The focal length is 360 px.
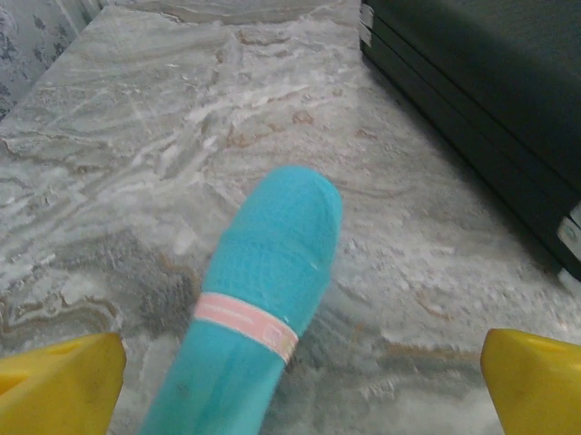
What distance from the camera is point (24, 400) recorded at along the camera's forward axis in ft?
0.207

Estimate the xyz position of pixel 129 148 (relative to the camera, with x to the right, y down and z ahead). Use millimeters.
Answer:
(-109, -46, 232)

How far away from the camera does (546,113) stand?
4.78 inches

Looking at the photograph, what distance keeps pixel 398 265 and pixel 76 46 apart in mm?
367

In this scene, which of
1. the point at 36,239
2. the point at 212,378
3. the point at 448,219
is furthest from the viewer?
the point at 36,239

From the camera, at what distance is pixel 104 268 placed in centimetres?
17.5

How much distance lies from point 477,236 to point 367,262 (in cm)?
5.2

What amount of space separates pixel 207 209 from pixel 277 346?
99mm

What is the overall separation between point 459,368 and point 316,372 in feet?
0.172

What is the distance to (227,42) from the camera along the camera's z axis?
1.007 ft

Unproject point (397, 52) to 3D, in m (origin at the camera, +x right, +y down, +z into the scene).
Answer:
(0.057, -0.092, 0.196)

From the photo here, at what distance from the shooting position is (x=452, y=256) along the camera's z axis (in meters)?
0.156

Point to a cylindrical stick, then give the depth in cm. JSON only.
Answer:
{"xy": [264, 290], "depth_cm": 11.3}

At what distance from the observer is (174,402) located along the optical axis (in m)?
0.100

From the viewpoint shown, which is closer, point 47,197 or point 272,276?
point 272,276

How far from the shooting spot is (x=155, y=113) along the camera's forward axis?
0.253 meters

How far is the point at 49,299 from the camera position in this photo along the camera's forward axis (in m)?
0.168

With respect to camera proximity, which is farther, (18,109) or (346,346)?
(18,109)
